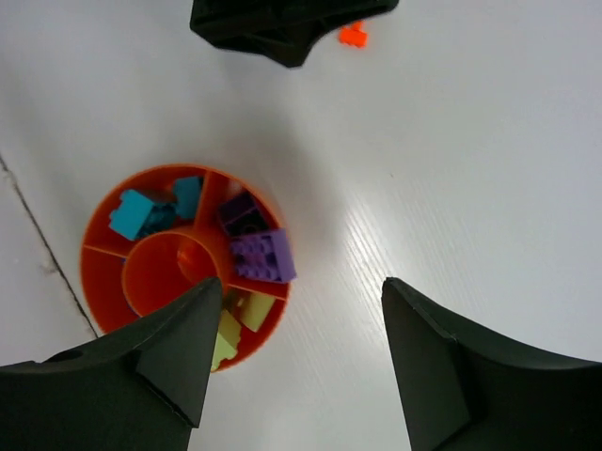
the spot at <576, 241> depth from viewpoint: 34.2 centimeters
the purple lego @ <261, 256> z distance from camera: 23.7 centimeters
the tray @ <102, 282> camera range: 27.2 centimeters
